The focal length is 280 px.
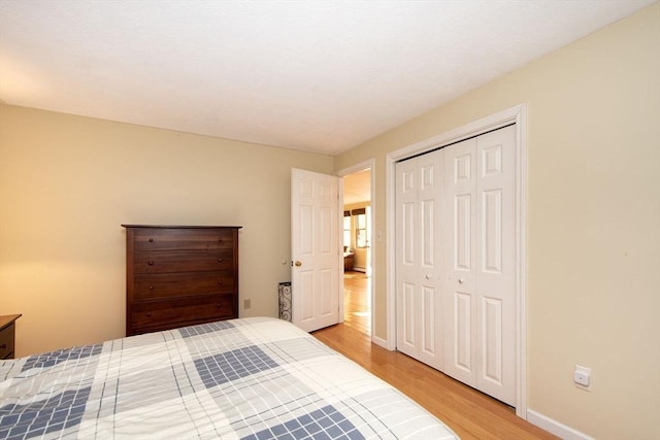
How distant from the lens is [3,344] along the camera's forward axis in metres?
2.01

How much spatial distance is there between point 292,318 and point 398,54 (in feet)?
9.78

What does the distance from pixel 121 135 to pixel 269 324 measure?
8.60 ft

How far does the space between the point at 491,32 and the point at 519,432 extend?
247cm

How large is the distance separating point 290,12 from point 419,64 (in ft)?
3.10

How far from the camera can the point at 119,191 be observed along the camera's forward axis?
9.68 ft

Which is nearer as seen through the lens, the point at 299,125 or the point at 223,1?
the point at 223,1

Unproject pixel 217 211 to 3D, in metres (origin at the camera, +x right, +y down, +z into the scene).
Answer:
(-1.37, -0.10, 3.46)

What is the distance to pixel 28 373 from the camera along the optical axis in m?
1.22

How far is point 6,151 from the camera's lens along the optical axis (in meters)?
2.54

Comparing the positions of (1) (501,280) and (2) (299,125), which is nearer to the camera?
(1) (501,280)

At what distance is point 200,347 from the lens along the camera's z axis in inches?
58.6

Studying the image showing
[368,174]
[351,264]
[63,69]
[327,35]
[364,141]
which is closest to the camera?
[327,35]

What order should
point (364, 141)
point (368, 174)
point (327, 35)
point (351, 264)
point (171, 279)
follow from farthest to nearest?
point (351, 264), point (368, 174), point (364, 141), point (171, 279), point (327, 35)

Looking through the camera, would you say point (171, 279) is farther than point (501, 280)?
Yes

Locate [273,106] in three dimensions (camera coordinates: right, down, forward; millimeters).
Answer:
(-519, -1048, 2623)

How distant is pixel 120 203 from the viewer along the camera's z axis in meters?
2.96

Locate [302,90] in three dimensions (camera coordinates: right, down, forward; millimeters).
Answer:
(-223, -1062, 2320)

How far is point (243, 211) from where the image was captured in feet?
11.9

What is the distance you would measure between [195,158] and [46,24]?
71.1 inches

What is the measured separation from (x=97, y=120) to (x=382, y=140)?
299 centimetres

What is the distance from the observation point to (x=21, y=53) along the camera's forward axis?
183 centimetres

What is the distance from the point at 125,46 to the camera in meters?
1.77
